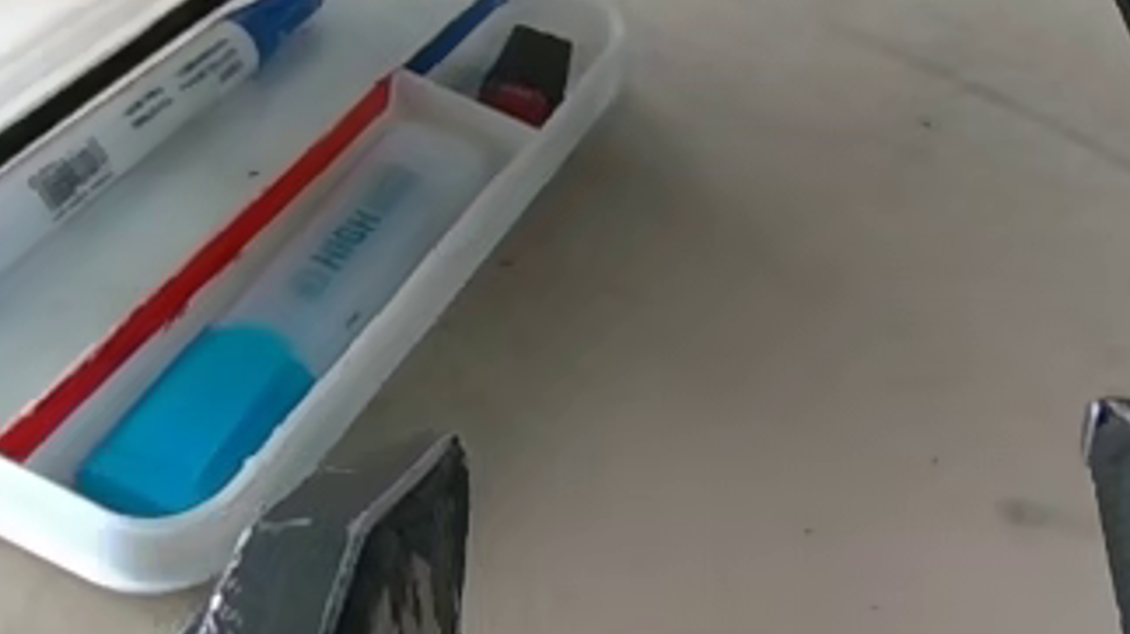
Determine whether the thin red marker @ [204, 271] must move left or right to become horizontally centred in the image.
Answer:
right
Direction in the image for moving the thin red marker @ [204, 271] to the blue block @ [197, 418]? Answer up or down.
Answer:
down
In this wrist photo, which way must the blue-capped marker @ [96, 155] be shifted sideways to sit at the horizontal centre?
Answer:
right
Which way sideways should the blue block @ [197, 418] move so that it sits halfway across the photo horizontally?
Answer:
right
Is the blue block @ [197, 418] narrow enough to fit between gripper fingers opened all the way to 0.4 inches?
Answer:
no
